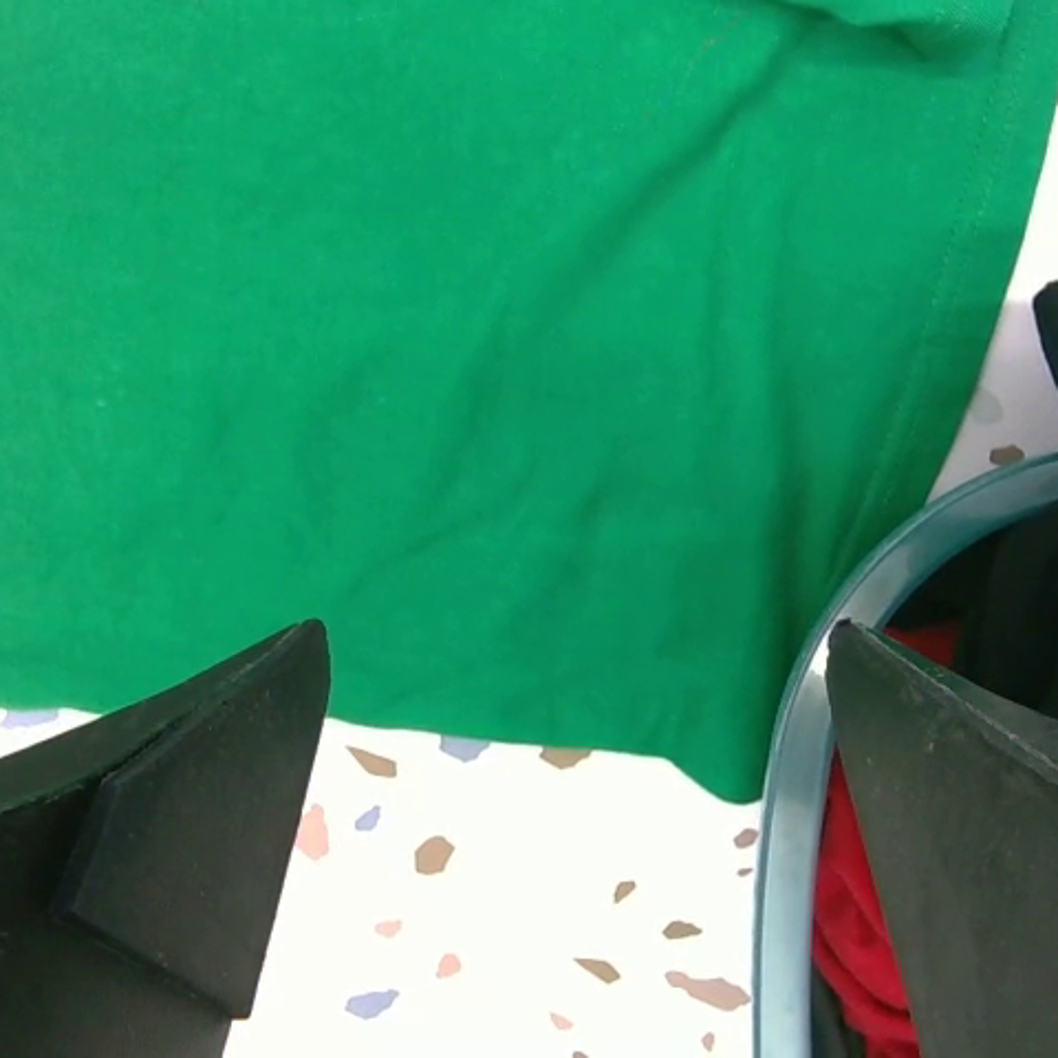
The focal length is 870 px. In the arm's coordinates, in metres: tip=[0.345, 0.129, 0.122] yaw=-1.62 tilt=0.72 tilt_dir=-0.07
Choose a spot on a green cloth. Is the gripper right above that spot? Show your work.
Green cloth: pixel (525, 340)
Where the gripper would land: (571, 543)
Gap right in the image ≈ -0.014 m
Gap up in the image ≈ 0.059 m
Image right, in the arm's axes = (cos(yaw), sin(yaw)) = (cos(-1.62), sin(-1.62)) = (-0.049, -0.999)
Image up, in the arm's axes = (-sin(yaw), cos(yaw)) = (0.999, -0.049)
Move = gap right · image right + gap up · image up = -0.014 · (-0.049, -0.999) + 0.059 · (0.999, -0.049) = (0.060, 0.011) m
Goal = tip + move = (0.345, 0.129) + (0.060, 0.011) = (0.405, 0.140) m
Length of the move = √(0.060² + 0.011²) = 0.061 m
Lined up (within 0.02 m)? 0.061 ≥ 0.02, so no
